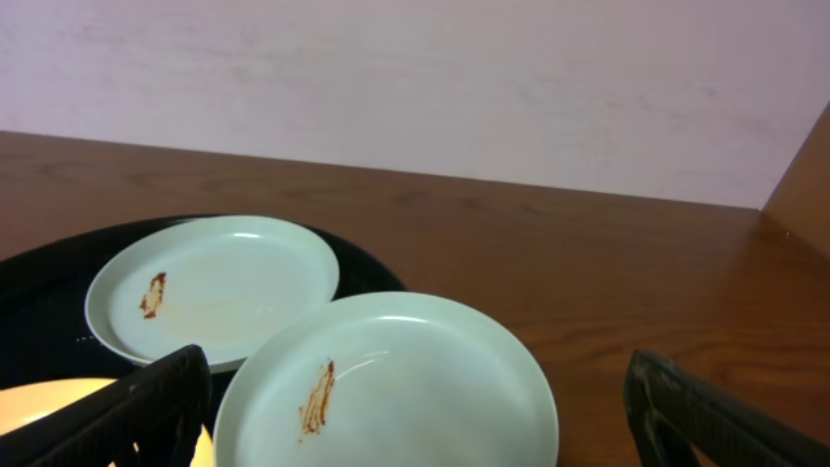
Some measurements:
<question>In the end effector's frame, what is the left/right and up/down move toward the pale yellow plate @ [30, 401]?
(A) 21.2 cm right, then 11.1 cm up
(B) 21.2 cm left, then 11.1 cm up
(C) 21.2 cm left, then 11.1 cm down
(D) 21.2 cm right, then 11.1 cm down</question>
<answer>(C)</answer>
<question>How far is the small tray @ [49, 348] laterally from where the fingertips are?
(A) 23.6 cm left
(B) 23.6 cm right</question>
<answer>(A)</answer>
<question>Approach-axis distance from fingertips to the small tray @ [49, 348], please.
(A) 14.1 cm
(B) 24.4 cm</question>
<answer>(A)</answer>
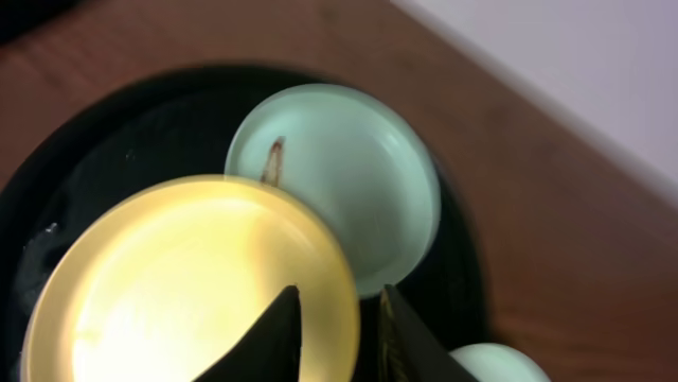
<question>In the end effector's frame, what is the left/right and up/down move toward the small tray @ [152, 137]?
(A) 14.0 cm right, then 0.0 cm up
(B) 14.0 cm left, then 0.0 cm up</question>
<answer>(B)</answer>
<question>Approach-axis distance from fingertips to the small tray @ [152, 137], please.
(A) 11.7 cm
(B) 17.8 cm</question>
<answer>(B)</answer>
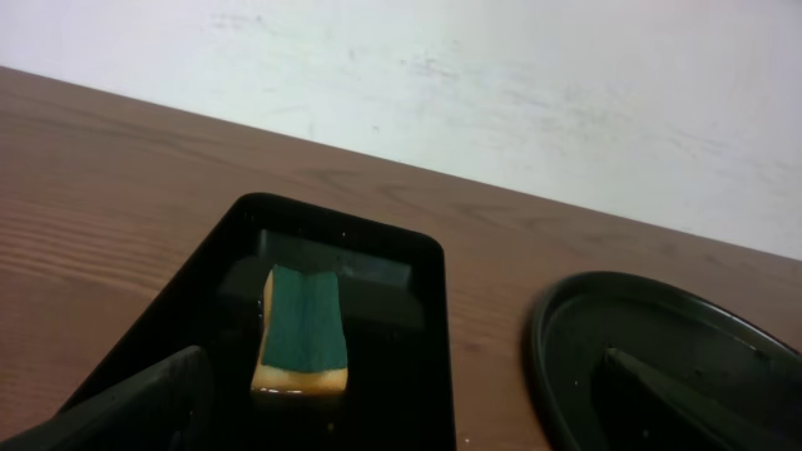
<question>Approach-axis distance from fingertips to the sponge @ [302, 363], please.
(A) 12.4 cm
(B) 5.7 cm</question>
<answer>(A)</answer>
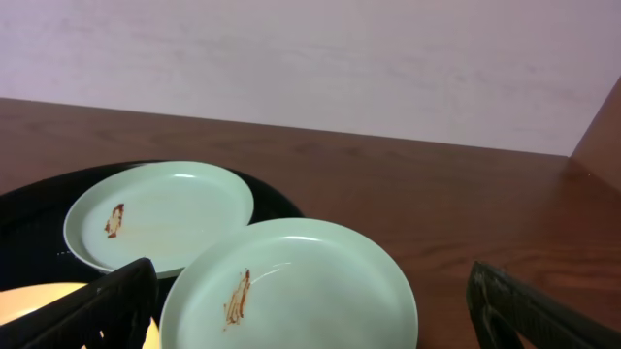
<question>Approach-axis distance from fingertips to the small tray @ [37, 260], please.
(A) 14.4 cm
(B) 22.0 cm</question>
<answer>(A)</answer>
